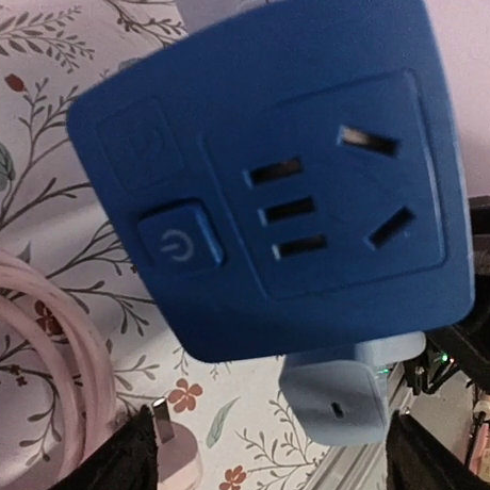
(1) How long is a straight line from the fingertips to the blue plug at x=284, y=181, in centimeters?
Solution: 7.4 centimeters in a straight line.
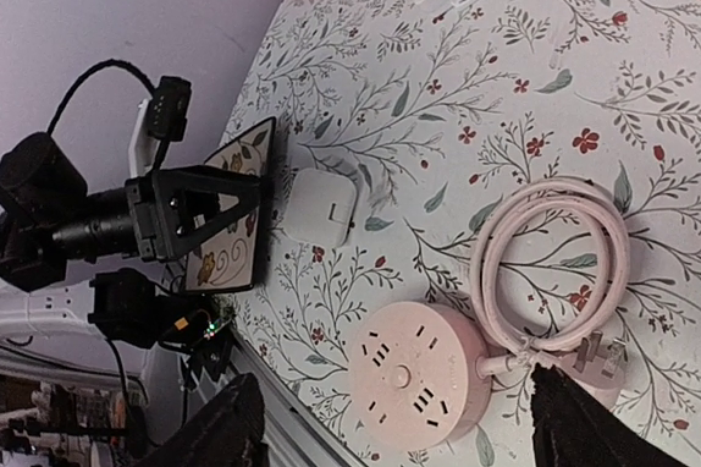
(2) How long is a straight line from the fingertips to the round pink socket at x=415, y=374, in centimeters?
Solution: 16.1 centimeters in a straight line.
